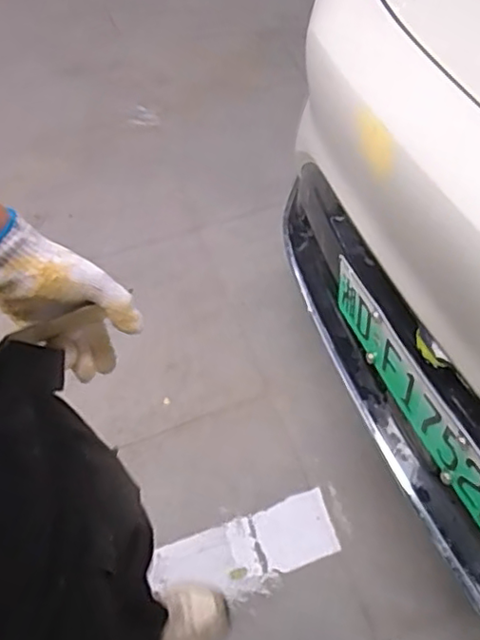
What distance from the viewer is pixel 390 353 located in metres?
0.904

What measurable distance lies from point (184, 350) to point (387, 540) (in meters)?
0.653

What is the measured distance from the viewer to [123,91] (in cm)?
238.3

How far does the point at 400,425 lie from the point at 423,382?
0.834 feet

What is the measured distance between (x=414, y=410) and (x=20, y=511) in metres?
0.611

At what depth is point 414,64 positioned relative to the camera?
2.382ft

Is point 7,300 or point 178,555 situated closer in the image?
point 7,300

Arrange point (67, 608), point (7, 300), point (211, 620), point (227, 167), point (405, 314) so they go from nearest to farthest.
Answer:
point (67, 608)
point (7, 300)
point (405, 314)
point (211, 620)
point (227, 167)

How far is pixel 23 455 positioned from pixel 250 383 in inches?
42.61

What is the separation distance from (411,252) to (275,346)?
0.780 metres

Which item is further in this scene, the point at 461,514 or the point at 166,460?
the point at 166,460

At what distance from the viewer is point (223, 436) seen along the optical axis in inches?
56.75

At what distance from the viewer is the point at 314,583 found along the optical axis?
4.112 feet

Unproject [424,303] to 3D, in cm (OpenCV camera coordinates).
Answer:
(24.4, -2.2, 78.3)

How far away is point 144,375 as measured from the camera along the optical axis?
1.551 meters

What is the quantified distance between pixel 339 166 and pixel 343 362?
39.7 centimetres

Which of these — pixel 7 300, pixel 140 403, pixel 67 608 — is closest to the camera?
pixel 67 608

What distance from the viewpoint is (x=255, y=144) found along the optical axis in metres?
2.047

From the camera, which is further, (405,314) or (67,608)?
(405,314)

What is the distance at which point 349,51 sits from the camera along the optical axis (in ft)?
2.644

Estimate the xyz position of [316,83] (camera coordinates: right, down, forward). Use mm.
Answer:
(121, -362, 913)

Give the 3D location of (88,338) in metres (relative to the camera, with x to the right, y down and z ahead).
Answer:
(-0.147, 0.016, 0.659)

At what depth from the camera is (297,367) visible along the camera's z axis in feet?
4.892
